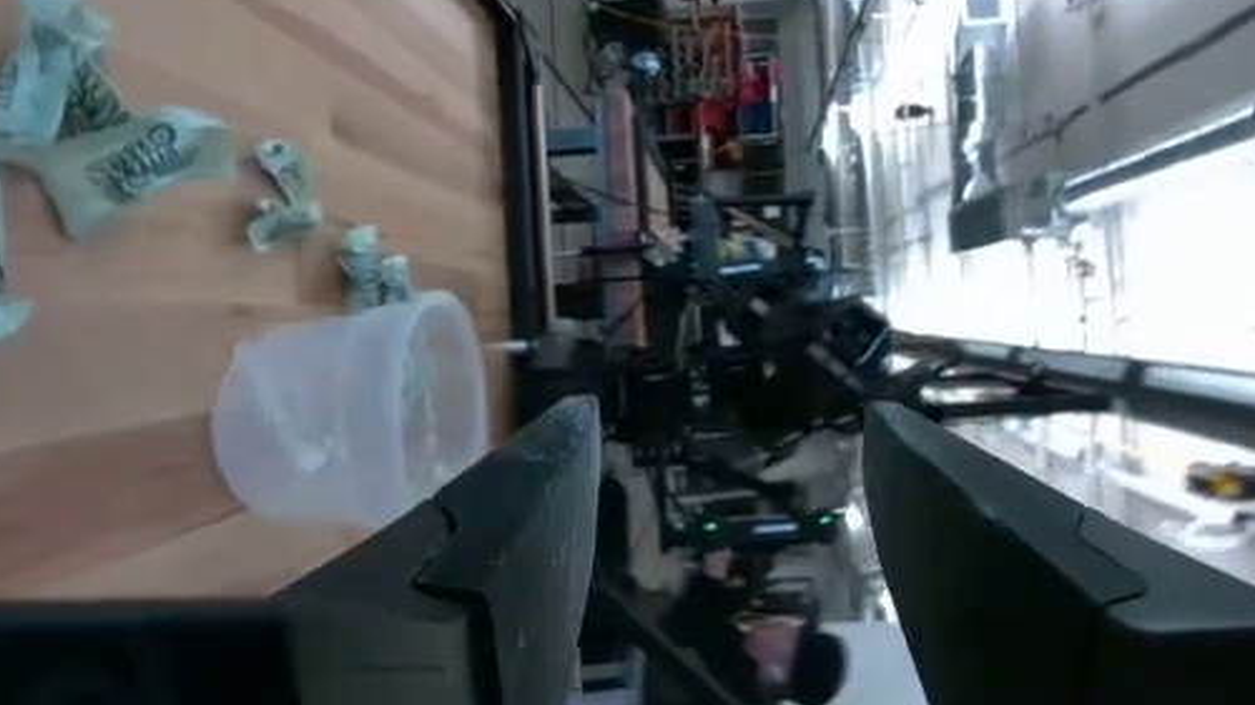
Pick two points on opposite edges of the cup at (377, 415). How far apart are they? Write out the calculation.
Actual span ≈ 11.7 cm
Opposite edges: (217, 457), (484, 387)
Span in the image = √((484 − 217)² + (457 − 387)²) = 276 px
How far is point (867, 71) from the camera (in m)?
4.64
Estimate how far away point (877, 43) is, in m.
4.63
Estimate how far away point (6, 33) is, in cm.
24.3
